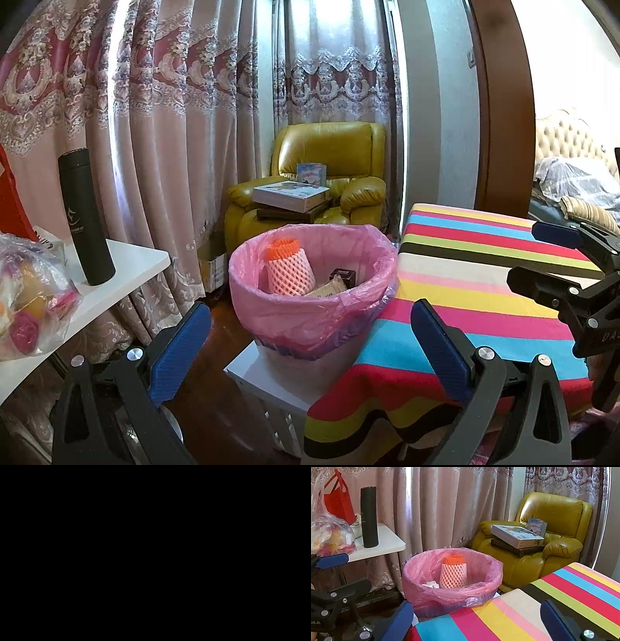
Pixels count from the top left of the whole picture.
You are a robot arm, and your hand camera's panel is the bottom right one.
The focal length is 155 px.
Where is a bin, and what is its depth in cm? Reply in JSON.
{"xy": [452, 596], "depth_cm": 27.0}
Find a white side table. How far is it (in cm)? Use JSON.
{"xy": [387, 544], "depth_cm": 53.1}
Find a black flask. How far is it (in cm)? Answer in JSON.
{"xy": [369, 517], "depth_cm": 44.3}
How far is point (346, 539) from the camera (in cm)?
39.1
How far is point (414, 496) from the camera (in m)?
0.92
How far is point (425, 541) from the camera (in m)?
1.14
